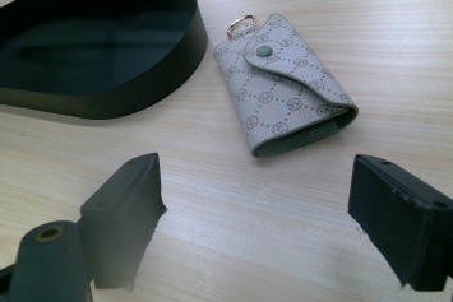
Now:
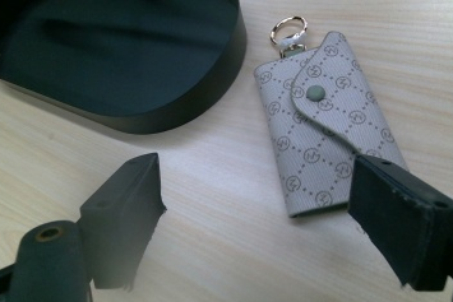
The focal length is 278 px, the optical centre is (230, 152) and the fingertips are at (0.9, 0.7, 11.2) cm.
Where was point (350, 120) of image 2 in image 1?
[294, 65]
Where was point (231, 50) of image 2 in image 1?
[192, 37]
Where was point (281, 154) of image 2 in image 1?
[240, 103]
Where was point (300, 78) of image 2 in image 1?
[251, 43]
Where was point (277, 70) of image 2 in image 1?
[232, 45]
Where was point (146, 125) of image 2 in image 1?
[115, 104]
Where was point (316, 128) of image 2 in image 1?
[268, 78]
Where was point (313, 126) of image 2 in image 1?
[265, 77]
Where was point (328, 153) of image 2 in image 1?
[280, 93]
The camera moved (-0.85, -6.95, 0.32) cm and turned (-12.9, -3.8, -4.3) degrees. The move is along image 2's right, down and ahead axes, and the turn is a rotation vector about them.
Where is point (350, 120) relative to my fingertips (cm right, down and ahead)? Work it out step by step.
In image 1: (294, 65)
Lens distortion: small
Without the rotation = (294, 65) rotated by (12.9, 3.8, 4.3) degrees = (331, -6)
Disparity in y = -6 - 120 = -126 px
Pixels from centre = -6 - 152 = -158 px
Depth = (focal length · move down - pixels from centre · move ahead) / disparity = (278 · (-6.95) - (-158) · 0.32) / (-126) = (-1932.1 - (-50.56)) / (-126) = -1881.54 / (-126) = 14.9 cm
Right of the camera = (x - centre x) · depth / focal length = (350 - 230) · 14.9 / 278 = 6.4 cm
Down from the camera = (y - centre y) · depth / focal length = (120 - 152) · 14.9 / 278 = -1.7 cm
Offset = (right, down, depth) - fingertips = (6.4, -1.7, 14.9) - (0.9, 0.7, 11.2) = (5.5, -2.4, 3.7) cm
Is that point where the fingertips would close? no
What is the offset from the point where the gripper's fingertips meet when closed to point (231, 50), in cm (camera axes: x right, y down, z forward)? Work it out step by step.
In image 1: (192, 37)
Lens distortion: small
Without the rotation = (192, 37) rotated by (12.9, 3.8, 4.3) degrees = (219, -47)
Disparity in y = -47 - 50 = -97 px
Pixels from centre = -47 - 152 = -199 px
Depth = (focal length · move down - pixels from centre · move ahead) / disparity = (278 · (-6.95) - (-199) · 0.32) / (-97) = (-1932.1 - (-63.68)) / (-97) = -1868.42 / (-97) = 19.3 cm
Right of the camera = (x - centre x) · depth / focal length = (231 - 230) · 19.3 / 278 = 0.1 cm
Down from the camera = (y - centre y) · depth / focal length = (50 - 152) · 19.3 / 278 = -7.1 cm
Offset = (right, down, depth) - fingertips = (0.1, -7.1, 19.3) - (0.9, 0.7, 11.2) = (-0.8, -7.8, 8.1) cm
Is that point where the fingertips would close? no
